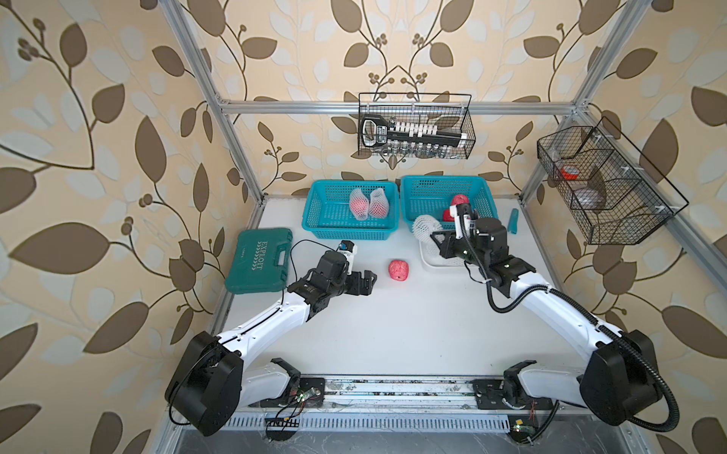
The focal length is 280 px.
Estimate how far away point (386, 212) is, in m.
1.12
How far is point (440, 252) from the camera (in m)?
0.73
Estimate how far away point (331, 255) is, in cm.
66.0
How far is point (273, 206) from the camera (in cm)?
122.3
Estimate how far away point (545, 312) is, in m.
0.52
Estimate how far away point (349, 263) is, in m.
0.76
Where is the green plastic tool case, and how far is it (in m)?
(260, 262), 0.965 m
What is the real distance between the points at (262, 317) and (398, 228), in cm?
60.9
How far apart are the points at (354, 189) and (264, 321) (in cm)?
73.3
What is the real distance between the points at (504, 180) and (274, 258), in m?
0.99
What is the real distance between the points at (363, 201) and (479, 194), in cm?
48.5
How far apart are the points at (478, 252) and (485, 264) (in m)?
0.05
